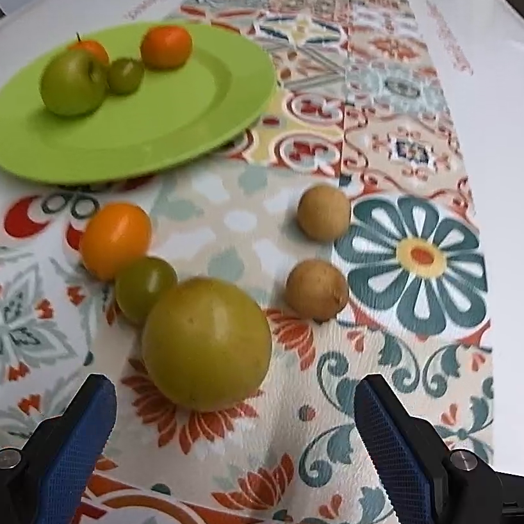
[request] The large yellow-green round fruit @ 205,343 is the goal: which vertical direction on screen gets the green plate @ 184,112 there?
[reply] down
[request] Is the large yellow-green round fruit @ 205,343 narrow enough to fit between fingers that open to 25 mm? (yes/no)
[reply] no
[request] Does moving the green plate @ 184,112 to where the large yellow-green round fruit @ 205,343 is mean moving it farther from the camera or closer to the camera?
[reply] closer
